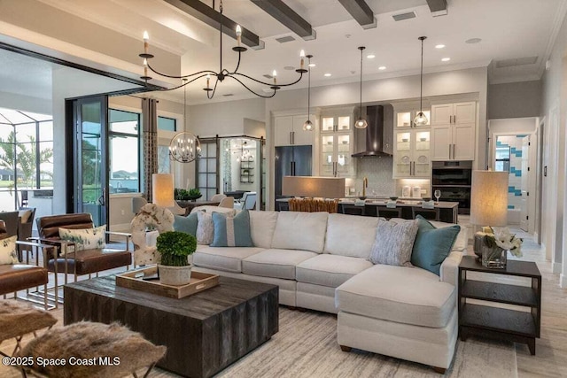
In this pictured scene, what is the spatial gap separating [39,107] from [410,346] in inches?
402

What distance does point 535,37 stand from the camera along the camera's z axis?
5641 mm

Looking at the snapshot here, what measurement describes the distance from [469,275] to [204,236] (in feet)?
10.6

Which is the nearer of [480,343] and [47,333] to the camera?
[47,333]

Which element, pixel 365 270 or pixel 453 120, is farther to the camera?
pixel 453 120

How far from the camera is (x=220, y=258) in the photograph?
3971mm

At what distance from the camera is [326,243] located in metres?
4.05

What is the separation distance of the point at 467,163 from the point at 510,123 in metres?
2.47

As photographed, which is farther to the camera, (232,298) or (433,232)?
(433,232)

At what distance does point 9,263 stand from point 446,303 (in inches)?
149

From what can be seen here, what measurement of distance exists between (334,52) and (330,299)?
439 centimetres

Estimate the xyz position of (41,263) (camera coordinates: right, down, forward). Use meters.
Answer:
(-3.65, 1.12, 5.77)

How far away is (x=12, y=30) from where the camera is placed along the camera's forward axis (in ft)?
12.6

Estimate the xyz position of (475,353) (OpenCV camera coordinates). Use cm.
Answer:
(141, 121, 281)

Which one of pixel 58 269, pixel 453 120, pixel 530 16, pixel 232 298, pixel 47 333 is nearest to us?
pixel 47 333

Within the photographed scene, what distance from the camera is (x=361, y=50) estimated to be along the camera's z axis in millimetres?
6270

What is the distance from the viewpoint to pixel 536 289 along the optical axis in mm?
2836

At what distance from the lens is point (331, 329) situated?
10.7 feet

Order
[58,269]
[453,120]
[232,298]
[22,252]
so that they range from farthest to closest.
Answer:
[453,120] → [22,252] → [58,269] → [232,298]

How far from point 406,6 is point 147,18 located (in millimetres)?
3249

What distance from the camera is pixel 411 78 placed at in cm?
747

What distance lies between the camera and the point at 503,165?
977 cm

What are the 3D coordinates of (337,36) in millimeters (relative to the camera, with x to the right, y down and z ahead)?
(798, -2231, 5613)
